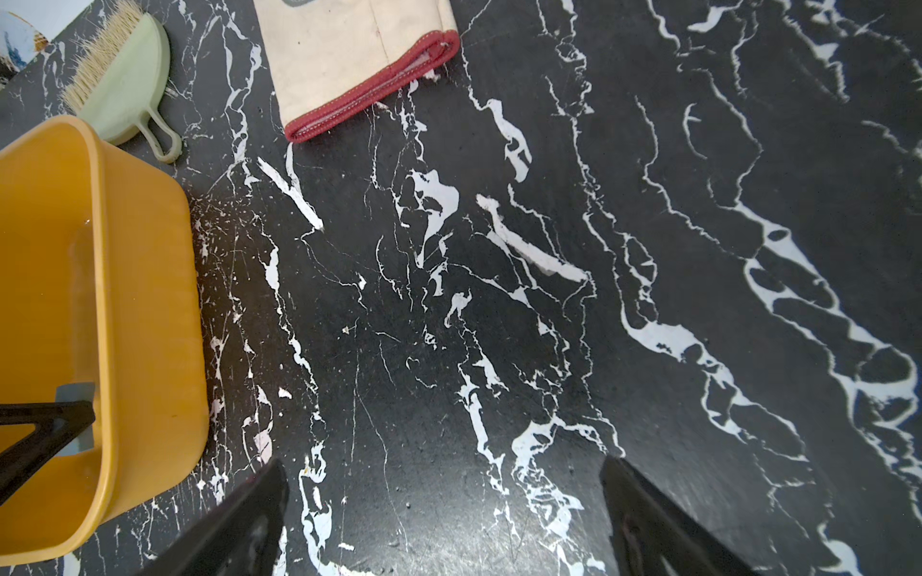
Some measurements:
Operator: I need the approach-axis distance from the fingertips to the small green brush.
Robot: 26.8 centimetres.
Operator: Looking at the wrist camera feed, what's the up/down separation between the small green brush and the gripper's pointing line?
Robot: 10.6 centimetres up.
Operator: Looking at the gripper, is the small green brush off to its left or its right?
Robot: Left.
